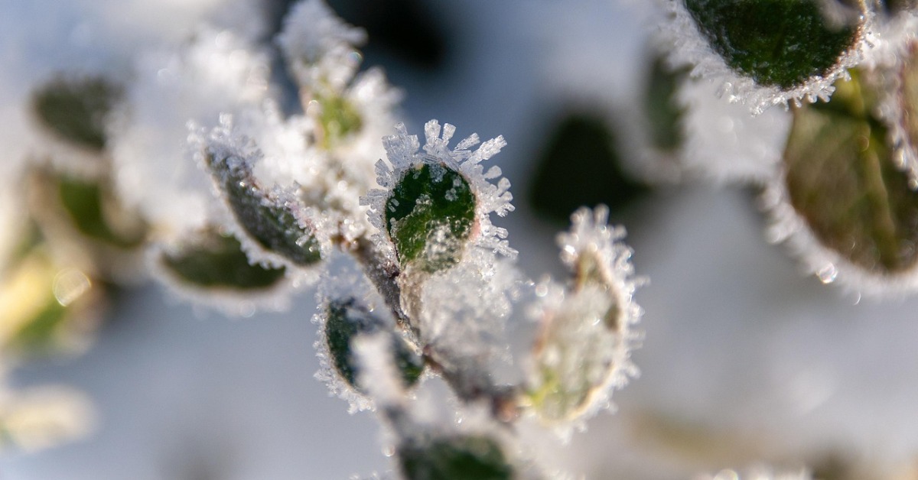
Please report the distance between the lens and the green leaf located at x=219, y=264. (in cm) -> 12
Could you tell me how far apart the green leaf located at x=219, y=264 and the spot at x=697, y=226 really are (cm)? -> 7
Of the two, the spot at x=838, y=237 and the spot at x=587, y=189, which is closest to the camera? -> spot at x=838, y=237
What's the range from the camera to the spot at x=697, y=226 (cm)? -> 17
How far off is the spot at x=421, y=50 from whoever took this picture (cm)? -> 17
